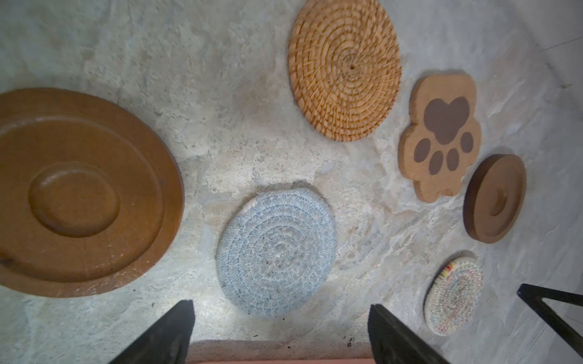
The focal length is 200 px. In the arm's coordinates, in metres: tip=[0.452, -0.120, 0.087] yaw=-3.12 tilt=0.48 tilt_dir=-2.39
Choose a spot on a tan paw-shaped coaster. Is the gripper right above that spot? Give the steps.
Tan paw-shaped coaster: at (440, 143)
Going straight down, the gripper lands at: (246, 249)
Offset right in the image ≈ 0.205 m
Offset up in the image ≈ 0.081 m
Image right, in the arm's axes = (cos(yaw), sin(yaw)) = (cos(-3.12), sin(-3.12)) = (-1.000, -0.022)
Image up, in the arm's axes = (-sin(yaw), cos(yaw)) = (0.022, -1.000)
Move = offset right * image right + offset up * image up = 0.205 * (-1.000, -0.022) + 0.081 * (0.022, -1.000) = (-0.203, -0.086) m
Target = tip + move = (0.452, -0.120) + (-0.203, -0.086) = (0.249, -0.206) m
Distance to move = sqrt((-0.203)^2 + (-0.086)^2) = 0.220 m
Lined up (within 0.02 m)? 0.220 >= 0.02, so no
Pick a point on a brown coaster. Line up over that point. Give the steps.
Brown coaster: at (92, 199)
Going straight down, the gripper lands at: (246, 249)
Offset right in the image ≈ -0.091 m
Offset up in the image ≈ 0.044 m
Image right, in the arm's axes = (cos(yaw), sin(yaw)) = (cos(-3.12), sin(-3.12)) = (-1.000, -0.022)
Image up, in the arm's axes = (-sin(yaw), cos(yaw)) = (0.022, -1.000)
Move = offset right * image right + offset up * image up = -0.091 * (-1.000, -0.022) + 0.044 * (0.022, -1.000) = (0.092, -0.042) m
Target = tip + move = (0.452, -0.120) + (0.092, -0.042) = (0.544, -0.162) m
Distance to move = sqrt(0.092^2 + (-0.042)^2) = 0.101 m
Lined up already (within 0.02 m)? 0.101 >= 0.02, so no
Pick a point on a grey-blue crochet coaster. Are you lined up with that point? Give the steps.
Grey-blue crochet coaster: at (276, 253)
Going straight down, the gripper lands at: (246, 249)
Offset right in the image ≈ 0.024 m
Offset up in the image ≈ -0.007 m
Image right, in the arm's axes = (cos(yaw), sin(yaw)) = (cos(-3.12), sin(-3.12)) = (-1.000, -0.022)
Image up, in the arm's axes = (-sin(yaw), cos(yaw)) = (0.022, -1.000)
Move = offset right * image right + offset up * image up = 0.024 * (-1.000, -0.022) + (-0.007) * (0.022, -1.000) = (-0.024, 0.006) m
Target = tip + move = (0.452, -0.120) + (-0.024, 0.006) = (0.428, -0.114) m
Distance to move = sqrt((-0.024)^2 + 0.006^2) = 0.025 m
Lined up (within 0.02 m)? 0.025 >= 0.02, so no
